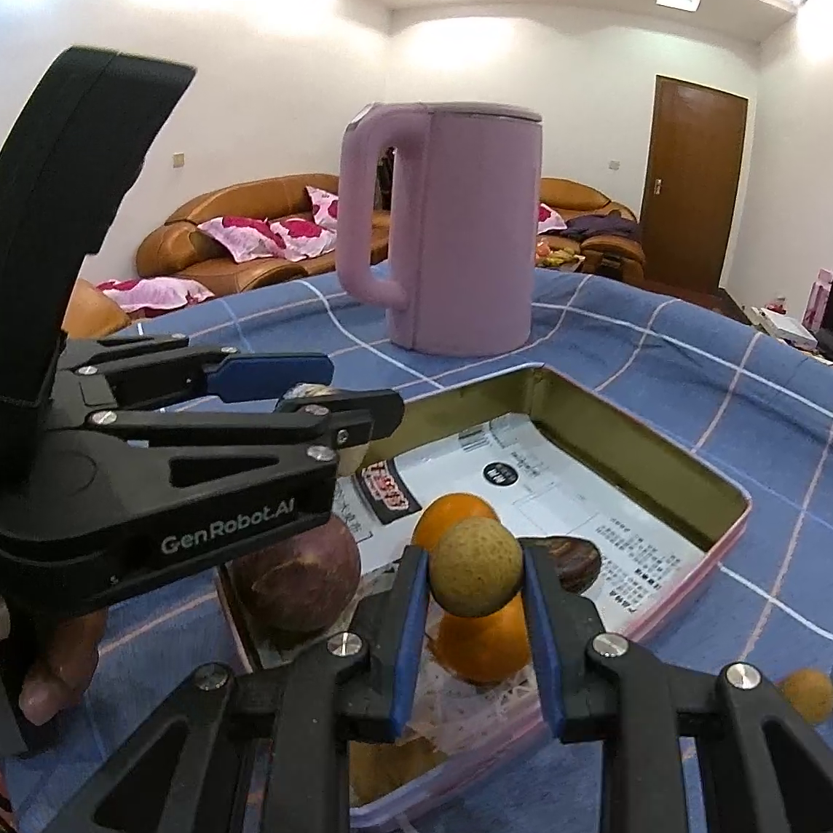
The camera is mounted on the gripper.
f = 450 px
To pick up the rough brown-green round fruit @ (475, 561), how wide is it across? Roughly 2.4 cm
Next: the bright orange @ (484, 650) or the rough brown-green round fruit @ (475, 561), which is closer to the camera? The rough brown-green round fruit
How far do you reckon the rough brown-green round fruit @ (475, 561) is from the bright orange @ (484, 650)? Roughly 4.9 cm
